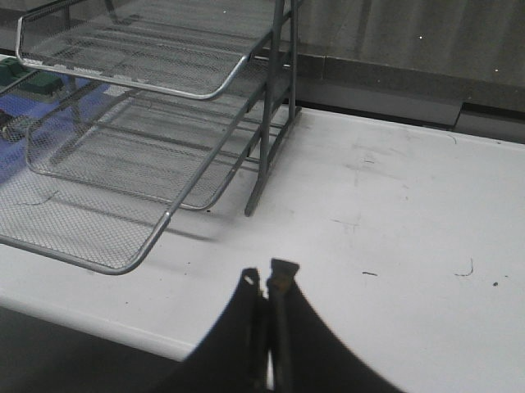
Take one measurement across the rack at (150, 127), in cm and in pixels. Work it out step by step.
Actual span ≈ 33.5 cm
Edges: (26, 137), (283, 137)
Apparent span = 283 − 26 = 257 px
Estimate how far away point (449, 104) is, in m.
0.643
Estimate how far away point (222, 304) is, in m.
0.390
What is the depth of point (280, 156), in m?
0.592
